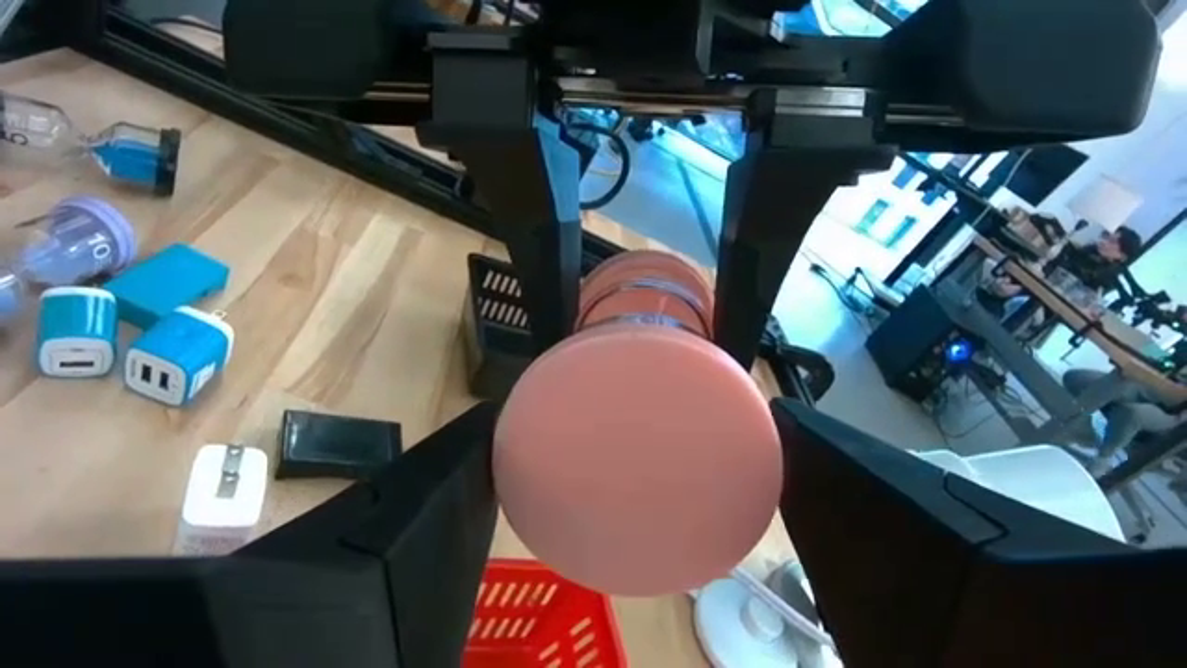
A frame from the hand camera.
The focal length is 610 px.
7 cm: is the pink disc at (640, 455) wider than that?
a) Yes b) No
b
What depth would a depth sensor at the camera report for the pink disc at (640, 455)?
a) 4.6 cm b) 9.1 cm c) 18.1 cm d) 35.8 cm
b
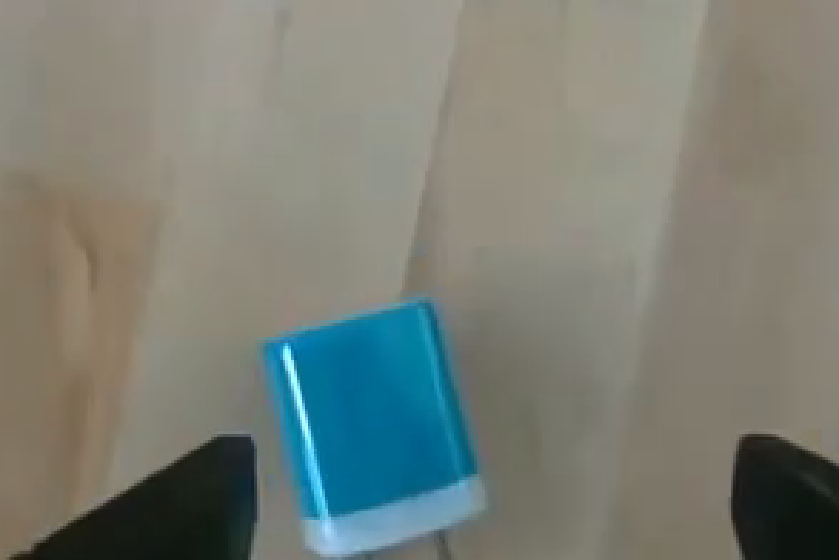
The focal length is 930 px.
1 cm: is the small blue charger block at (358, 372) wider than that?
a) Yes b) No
a
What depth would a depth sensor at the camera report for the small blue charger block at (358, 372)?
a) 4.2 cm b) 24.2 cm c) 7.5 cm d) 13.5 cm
d
